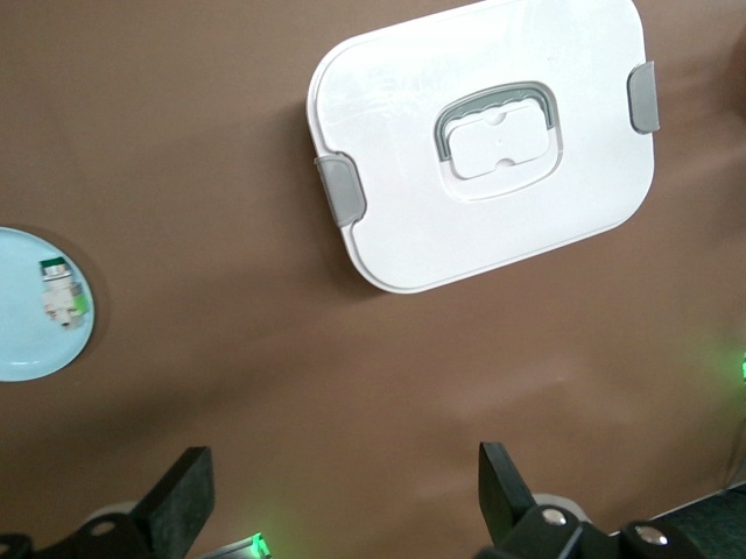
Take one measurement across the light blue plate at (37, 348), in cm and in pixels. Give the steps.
True span: about 16.0 cm
Opposite edges: (47, 242), (47, 374)
Span in pixels = 374 - 242 = 132 px
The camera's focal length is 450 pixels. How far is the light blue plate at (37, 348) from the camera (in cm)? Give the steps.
Distance from the camera = focal length * true span / span in pixels = 450 * 16.0 / 132 = 54.5 cm
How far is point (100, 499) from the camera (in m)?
0.609
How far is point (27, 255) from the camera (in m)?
0.513
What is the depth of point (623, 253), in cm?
65.4
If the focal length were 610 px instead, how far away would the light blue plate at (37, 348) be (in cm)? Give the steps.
Distance from the camera = focal length * true span / span in pixels = 610 * 16.0 / 132 = 73.9 cm
